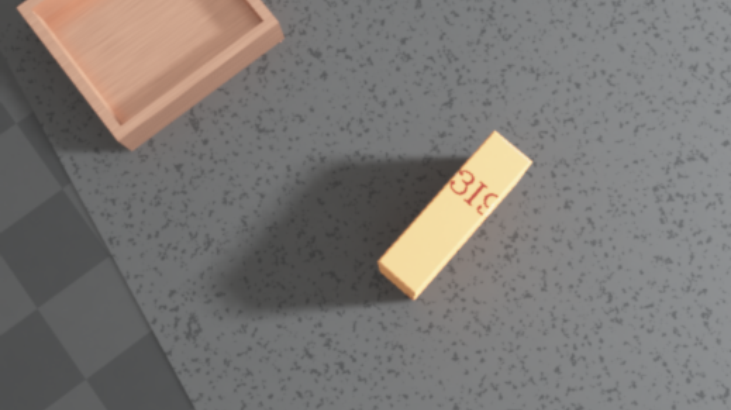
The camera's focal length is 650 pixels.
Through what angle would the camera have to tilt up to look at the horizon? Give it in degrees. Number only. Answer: 78
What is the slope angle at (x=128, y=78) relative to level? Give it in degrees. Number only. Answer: 0
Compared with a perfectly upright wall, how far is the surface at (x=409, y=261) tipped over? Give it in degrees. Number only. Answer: 90
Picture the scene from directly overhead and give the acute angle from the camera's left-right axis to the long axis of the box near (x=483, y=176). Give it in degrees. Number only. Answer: 48
